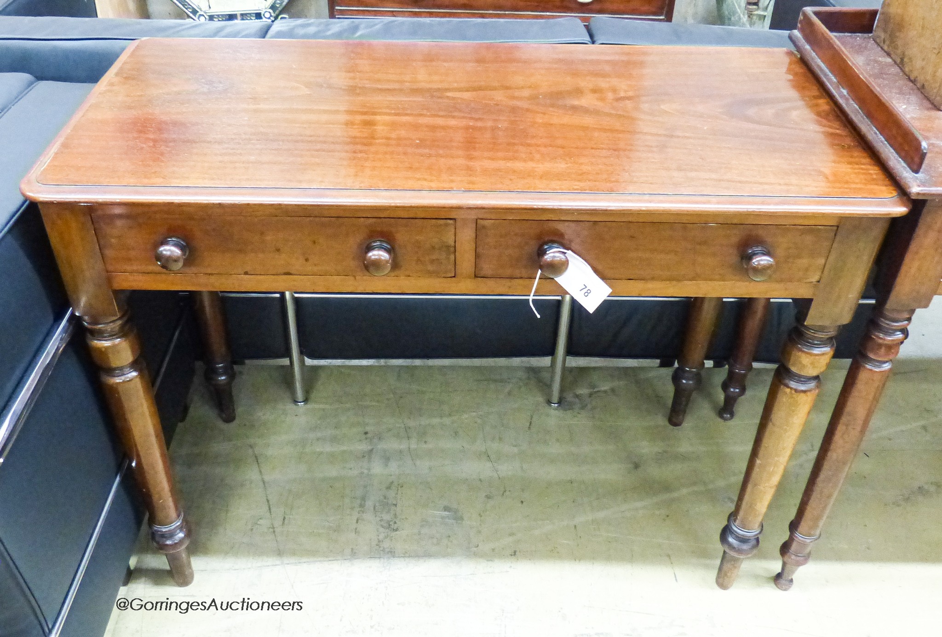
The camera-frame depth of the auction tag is 149 cm.
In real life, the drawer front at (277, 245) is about 43 cm long.
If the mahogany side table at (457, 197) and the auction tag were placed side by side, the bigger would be the mahogany side table.
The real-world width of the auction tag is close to 4 cm.
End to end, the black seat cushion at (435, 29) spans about 53 cm.
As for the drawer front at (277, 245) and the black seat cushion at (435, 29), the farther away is the black seat cushion.
